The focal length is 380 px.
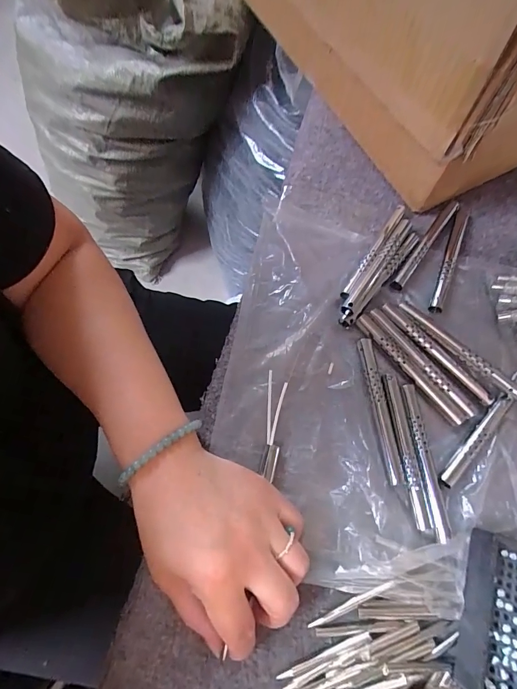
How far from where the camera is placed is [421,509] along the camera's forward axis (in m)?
0.261

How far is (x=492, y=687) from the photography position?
215mm

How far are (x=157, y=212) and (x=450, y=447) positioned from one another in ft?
2.691

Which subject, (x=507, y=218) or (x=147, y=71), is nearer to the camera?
(x=507, y=218)

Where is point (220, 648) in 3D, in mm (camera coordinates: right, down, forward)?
(-23, 183, 226)

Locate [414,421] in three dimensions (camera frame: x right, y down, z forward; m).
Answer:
(0.116, 0.057, 0.279)

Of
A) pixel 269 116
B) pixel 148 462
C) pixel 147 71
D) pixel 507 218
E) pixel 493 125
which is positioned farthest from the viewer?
pixel 269 116

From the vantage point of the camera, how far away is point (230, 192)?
78.7 cm

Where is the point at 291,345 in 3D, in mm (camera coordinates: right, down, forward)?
(27, 1, 304)

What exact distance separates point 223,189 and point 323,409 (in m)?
0.676

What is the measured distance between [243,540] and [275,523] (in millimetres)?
26

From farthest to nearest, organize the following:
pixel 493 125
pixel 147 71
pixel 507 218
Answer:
pixel 147 71, pixel 507 218, pixel 493 125

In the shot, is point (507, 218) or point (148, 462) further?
point (507, 218)

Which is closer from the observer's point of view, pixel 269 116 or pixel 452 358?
pixel 452 358

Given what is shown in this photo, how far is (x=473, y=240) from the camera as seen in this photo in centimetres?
34.6

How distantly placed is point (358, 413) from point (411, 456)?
0.154ft

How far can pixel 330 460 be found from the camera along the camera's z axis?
27.7cm

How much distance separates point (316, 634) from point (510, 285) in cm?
30.3

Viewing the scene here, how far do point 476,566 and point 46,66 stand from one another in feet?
2.787

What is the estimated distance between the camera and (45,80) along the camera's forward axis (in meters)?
0.629

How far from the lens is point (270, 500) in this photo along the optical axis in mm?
238

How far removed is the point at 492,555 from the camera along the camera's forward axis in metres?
0.238

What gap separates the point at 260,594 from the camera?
0.680ft
